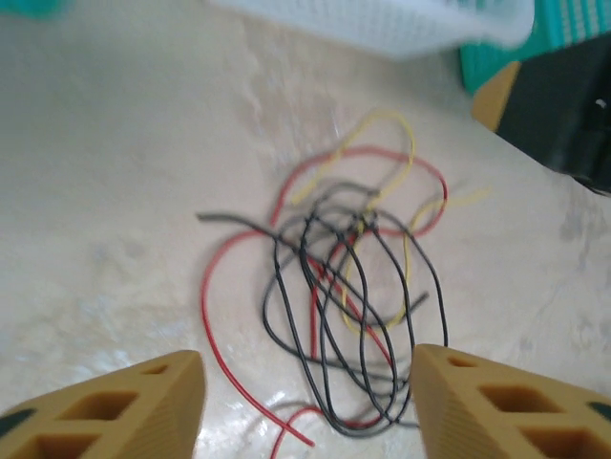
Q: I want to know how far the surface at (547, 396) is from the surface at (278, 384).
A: 21.6 centimetres
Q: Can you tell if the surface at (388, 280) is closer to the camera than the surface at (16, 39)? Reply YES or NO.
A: NO
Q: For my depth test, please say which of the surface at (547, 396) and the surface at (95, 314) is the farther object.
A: the surface at (95, 314)
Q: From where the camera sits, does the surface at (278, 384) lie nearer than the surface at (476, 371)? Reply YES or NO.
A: NO
